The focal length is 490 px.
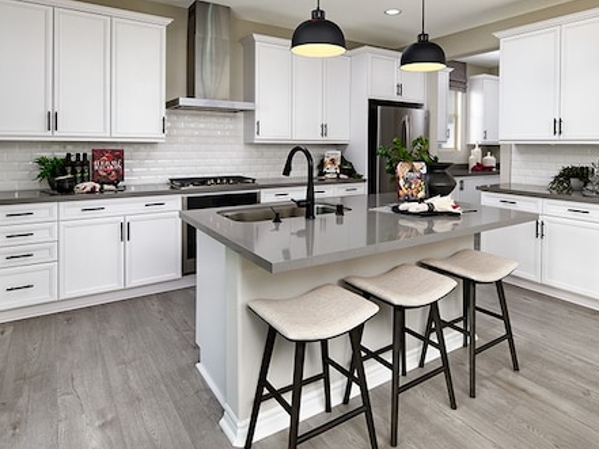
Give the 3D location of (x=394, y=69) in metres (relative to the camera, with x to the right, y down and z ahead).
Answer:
(1.14, -1.85, 5.79)

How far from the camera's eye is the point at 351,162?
589 centimetres

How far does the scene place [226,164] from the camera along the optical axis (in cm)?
537

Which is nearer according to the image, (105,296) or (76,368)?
(76,368)

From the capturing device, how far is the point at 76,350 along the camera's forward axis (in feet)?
10.8

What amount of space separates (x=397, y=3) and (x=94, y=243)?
348 centimetres

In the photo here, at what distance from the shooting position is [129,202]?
4235mm

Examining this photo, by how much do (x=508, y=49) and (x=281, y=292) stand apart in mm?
3667

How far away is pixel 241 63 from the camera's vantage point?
5.35m

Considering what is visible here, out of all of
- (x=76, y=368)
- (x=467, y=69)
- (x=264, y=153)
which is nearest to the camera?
(x=76, y=368)

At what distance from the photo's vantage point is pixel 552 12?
4481 millimetres

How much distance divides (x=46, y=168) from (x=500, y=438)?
12.8 ft

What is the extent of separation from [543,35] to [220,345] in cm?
385

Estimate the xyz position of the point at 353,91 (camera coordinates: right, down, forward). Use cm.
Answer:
(64, -155, 572)

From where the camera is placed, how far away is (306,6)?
484cm

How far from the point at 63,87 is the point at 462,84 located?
19.3 feet

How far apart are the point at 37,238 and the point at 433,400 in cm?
310

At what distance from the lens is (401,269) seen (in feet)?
8.36

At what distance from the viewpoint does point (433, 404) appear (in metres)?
2.43

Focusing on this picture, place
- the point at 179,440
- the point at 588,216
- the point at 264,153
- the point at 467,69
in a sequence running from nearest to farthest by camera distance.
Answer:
the point at 179,440, the point at 588,216, the point at 264,153, the point at 467,69

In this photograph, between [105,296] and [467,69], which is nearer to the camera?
[105,296]

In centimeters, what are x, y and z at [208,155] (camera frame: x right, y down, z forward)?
(-93, -72, 526)

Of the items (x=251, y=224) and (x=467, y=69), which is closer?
(x=251, y=224)
